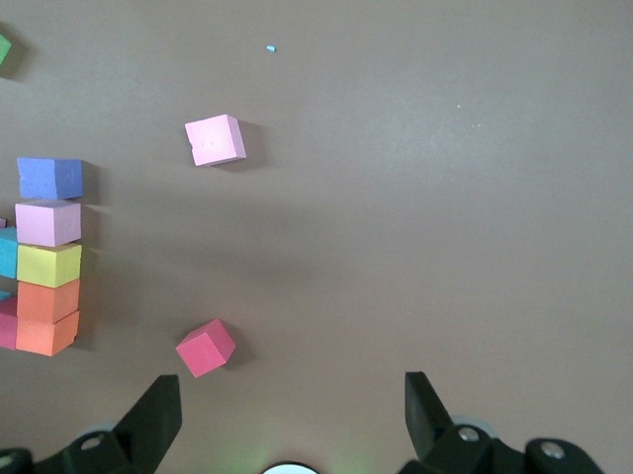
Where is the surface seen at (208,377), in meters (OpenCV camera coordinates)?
(-0.196, 0.247, 0.676)

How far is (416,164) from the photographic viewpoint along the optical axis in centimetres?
57.7

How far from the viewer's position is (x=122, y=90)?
1.930 feet

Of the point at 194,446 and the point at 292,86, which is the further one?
the point at 194,446

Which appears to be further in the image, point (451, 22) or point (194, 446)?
point (194, 446)

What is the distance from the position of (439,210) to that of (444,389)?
0.31m

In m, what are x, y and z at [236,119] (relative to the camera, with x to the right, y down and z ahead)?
(-0.124, -0.180, 0.578)

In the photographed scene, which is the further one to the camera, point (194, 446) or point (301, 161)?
point (194, 446)

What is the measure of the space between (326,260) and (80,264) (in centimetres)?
42.2

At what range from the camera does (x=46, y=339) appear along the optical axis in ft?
2.02

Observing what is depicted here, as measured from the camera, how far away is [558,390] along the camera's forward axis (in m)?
0.63

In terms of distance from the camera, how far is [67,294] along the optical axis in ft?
2.08

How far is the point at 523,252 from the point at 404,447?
0.40 m

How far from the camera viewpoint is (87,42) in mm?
578

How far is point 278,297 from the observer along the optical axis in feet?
2.08

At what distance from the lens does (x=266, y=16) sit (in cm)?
55.2

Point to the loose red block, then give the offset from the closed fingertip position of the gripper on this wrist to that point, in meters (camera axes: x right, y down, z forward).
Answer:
(207, 349), offset (-0.164, 0.114, 0.435)

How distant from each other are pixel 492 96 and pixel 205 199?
460mm
